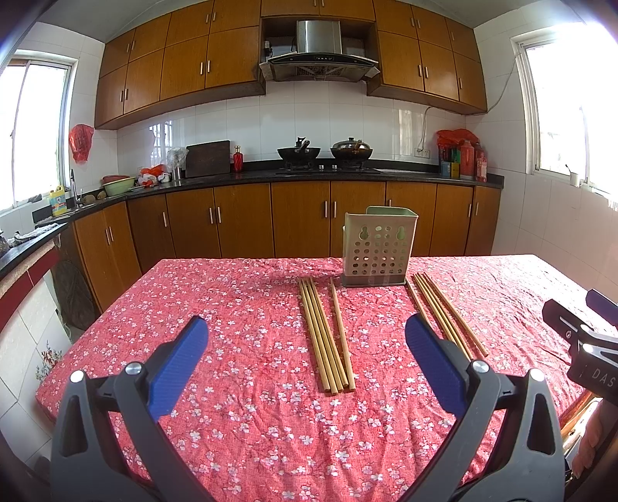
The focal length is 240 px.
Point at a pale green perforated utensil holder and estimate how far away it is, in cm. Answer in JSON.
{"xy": [379, 247], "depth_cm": 42.5}
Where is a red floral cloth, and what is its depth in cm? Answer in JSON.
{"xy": [231, 347], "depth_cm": 30.3}
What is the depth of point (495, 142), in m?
1.50
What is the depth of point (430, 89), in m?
1.42
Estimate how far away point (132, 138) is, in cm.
174.2
